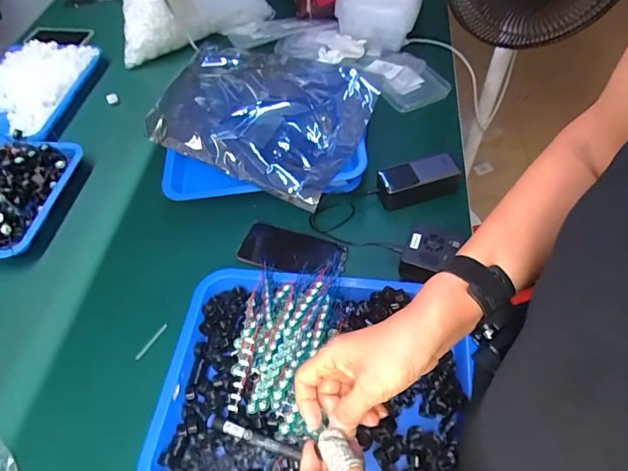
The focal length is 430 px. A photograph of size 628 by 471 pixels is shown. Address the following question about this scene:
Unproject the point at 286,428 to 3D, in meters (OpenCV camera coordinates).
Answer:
(-0.032, 0.226, 0.504)

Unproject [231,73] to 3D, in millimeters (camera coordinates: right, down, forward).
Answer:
(-145, -285, 755)

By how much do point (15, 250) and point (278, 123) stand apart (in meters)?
0.46

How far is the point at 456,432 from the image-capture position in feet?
1.66

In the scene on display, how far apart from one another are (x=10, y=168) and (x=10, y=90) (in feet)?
0.91

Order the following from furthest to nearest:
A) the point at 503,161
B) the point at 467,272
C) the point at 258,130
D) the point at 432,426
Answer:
the point at 503,161, the point at 258,130, the point at 432,426, the point at 467,272

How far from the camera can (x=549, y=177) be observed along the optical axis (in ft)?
1.17

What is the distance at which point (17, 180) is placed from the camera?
722mm

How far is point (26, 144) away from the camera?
29.99 inches

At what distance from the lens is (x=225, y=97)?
77.4cm

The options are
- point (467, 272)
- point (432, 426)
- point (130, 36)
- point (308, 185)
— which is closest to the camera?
point (467, 272)

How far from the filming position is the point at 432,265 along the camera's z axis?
604mm

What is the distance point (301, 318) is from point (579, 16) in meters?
0.70

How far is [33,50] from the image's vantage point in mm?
919

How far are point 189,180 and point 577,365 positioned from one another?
59.7 cm

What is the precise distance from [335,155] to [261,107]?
0.14 metres

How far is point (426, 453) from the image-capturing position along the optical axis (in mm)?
487

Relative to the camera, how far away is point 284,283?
0.60 metres

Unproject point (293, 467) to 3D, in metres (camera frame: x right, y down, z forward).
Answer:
(-0.023, 0.261, 0.483)

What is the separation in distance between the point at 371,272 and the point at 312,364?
0.34 meters

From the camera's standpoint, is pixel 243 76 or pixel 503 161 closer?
pixel 243 76

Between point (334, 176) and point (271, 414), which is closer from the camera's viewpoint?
point (271, 414)
